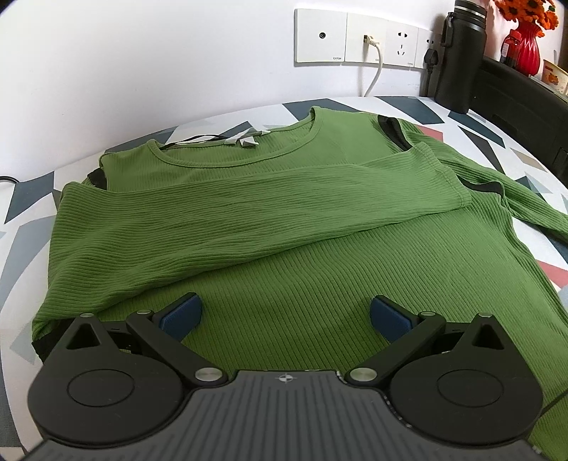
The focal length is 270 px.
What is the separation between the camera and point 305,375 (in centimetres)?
6.0

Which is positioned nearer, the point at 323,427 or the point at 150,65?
the point at 323,427

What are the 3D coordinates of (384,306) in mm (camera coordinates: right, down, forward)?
(49, 35, 122)

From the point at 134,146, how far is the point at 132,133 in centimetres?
3.3

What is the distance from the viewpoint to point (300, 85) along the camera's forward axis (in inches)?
14.12

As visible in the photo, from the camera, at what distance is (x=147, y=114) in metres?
0.30

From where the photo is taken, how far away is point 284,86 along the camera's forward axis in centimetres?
35.2

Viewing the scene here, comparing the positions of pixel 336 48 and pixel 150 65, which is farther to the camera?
pixel 336 48

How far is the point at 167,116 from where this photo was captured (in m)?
0.31

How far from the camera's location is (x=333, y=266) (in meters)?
0.17

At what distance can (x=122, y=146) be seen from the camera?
297 millimetres

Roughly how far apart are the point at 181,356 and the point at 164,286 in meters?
0.10

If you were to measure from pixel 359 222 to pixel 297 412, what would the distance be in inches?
6.03

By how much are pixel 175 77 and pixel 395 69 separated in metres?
0.37

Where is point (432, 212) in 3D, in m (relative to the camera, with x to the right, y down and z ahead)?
(0.123, -0.019, 0.197)

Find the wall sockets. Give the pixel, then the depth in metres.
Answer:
(358, 37), 0.322 metres

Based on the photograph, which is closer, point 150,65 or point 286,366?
point 286,366

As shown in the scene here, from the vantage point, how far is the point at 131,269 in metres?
0.15

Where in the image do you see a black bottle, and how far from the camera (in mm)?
(458, 56), 331 mm
